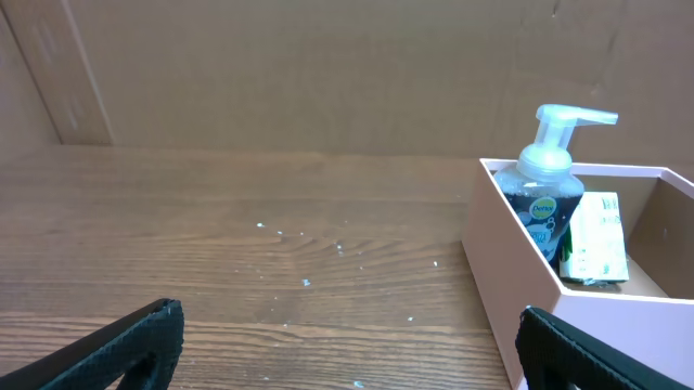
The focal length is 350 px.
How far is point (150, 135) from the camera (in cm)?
61.2
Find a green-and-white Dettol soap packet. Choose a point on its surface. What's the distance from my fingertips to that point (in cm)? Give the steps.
Where the fingertips would meet: pixel (345, 320), depth: about 9.5 cm
Green-and-white Dettol soap packet: pixel (593, 254), depth: about 33.4 cm
Ahead = object depth - fingertip depth = 33.4 - 9.5 = 23.9 cm
Right of the fingertips: about 23.5 cm
Down from the fingertips: about 2.2 cm
Distance = sqrt(ahead^2 + right^2 + down^2) = sqrt(23.9^2 + 23.5^2 + 2.2^2) = 33.6 cm
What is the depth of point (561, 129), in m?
0.289
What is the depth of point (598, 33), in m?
0.517
